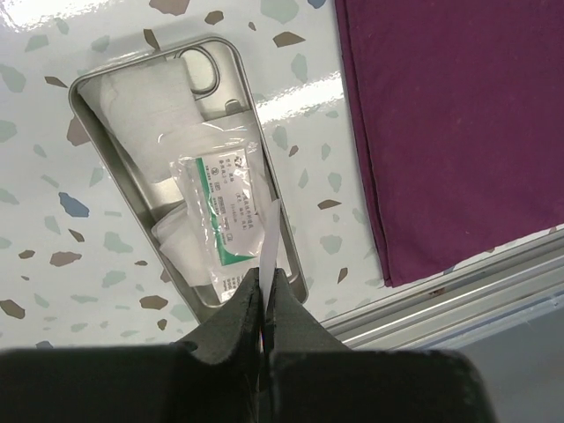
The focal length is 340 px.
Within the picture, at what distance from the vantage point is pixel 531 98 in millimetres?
251

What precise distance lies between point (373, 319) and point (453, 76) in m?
0.234

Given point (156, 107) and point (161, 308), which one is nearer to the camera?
point (156, 107)

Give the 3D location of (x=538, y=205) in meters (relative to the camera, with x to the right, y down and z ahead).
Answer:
(0.229, -0.008, 0.310)

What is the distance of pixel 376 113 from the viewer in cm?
23.0

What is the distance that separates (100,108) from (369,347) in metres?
0.332

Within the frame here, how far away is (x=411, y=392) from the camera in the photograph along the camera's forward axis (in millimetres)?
31

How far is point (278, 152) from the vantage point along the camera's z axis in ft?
0.767

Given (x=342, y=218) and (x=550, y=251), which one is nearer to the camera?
(x=342, y=218)

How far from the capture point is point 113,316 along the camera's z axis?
275 mm

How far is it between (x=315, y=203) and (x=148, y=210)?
120mm

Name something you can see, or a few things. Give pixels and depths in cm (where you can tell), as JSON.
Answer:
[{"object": "metal ring handle", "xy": [204, 70]}, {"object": "thin white packet", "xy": [271, 233]}, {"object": "green-labelled sealed packet", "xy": [225, 198], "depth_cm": 21.9}]

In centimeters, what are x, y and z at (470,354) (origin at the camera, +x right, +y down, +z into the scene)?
(22.5, 17.3, 42.0)

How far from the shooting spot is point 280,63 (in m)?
0.205

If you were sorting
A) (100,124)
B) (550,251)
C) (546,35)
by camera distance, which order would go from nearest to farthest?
(100,124) → (546,35) → (550,251)

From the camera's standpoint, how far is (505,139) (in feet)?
0.870

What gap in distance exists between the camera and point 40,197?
214mm

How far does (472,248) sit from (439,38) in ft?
0.633
